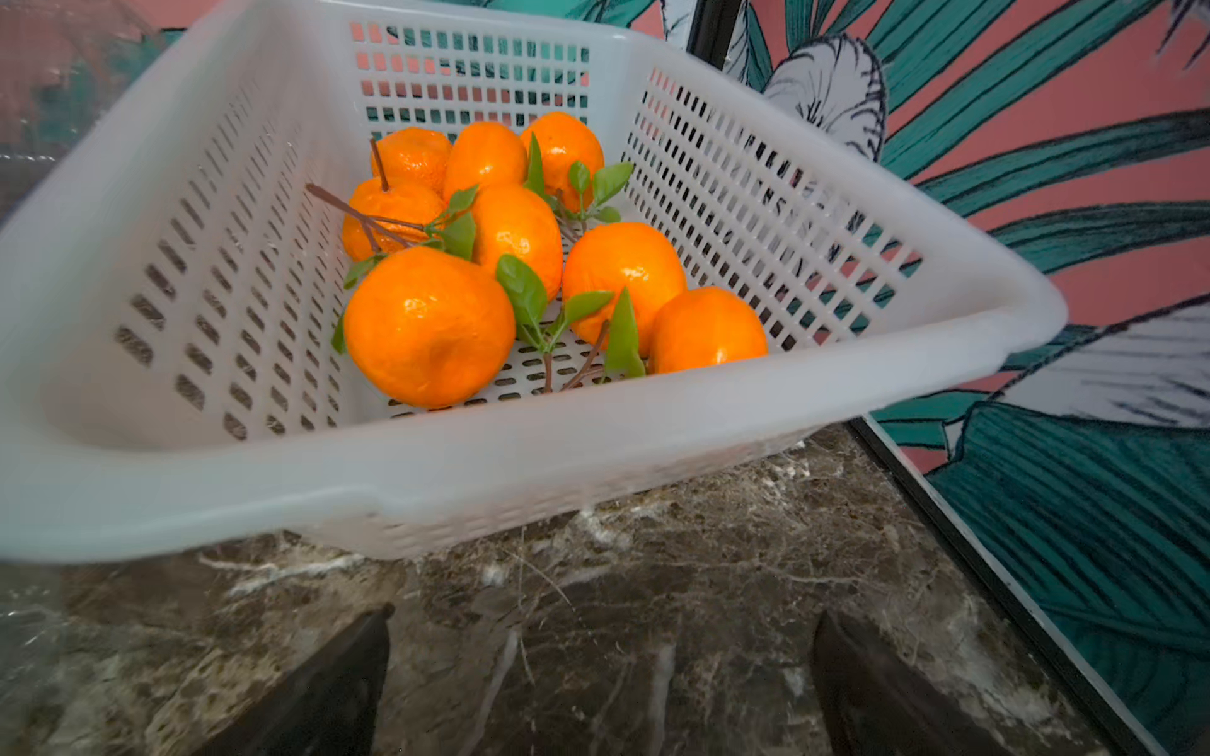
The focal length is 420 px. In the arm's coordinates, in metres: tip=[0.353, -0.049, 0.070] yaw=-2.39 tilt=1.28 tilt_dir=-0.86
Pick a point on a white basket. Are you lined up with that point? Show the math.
White basket: pixel (174, 263)
Spot straight below the gripper: (578, 702)
Error right in the picture ≈ -0.112 m
Error up in the picture ≈ 0.061 m
Picture right, in the arm's axes = (cos(yaw), sin(yaw)) = (cos(-2.39), sin(-2.39)) = (-0.731, -0.683)
Picture up, in the arm's axes = (-sin(yaw), cos(yaw)) = (0.683, -0.731)
Move = error right × picture right + error up × picture up = -0.112 × (-0.731, -0.683) + 0.061 × (0.683, -0.731) = (0.124, 0.032) m
New position = tip + move = (0.353, -0.049) + (0.124, 0.032) = (0.477, -0.017) m
Length of the move = √(0.124² + 0.032²) = 0.128 m
Lined up (within 0.02 m)? 0.128 ≥ 0.02, so no
